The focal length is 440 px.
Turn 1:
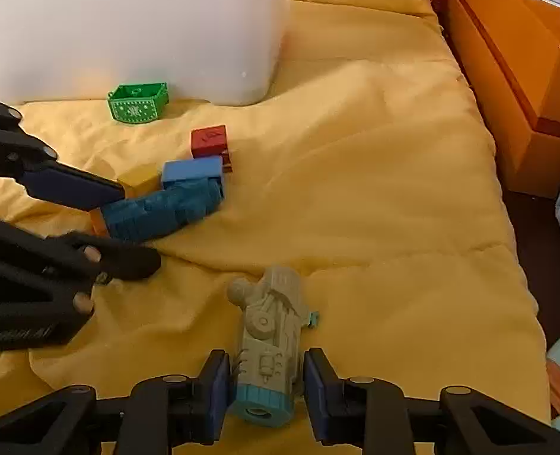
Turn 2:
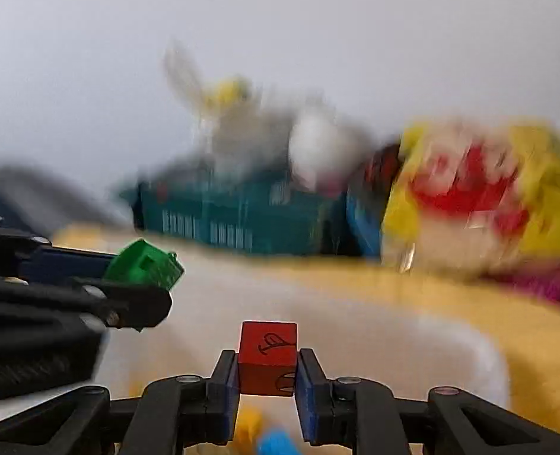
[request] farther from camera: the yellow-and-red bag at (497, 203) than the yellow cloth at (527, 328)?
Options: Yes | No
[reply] Yes
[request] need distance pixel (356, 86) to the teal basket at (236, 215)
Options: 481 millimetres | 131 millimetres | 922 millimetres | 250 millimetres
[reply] 250 millimetres
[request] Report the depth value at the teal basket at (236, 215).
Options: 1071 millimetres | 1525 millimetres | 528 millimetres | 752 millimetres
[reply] 528 millimetres
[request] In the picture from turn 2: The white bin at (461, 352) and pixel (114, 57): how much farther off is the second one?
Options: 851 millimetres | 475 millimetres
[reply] 475 millimetres
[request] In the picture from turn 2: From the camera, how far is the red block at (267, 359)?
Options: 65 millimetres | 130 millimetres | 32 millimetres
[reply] 130 millimetres
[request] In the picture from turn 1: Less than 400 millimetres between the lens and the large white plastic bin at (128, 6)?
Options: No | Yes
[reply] Yes
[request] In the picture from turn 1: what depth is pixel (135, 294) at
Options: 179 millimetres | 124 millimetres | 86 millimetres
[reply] 179 millimetres
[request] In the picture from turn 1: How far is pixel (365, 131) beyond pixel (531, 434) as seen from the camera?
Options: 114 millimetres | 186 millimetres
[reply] 186 millimetres
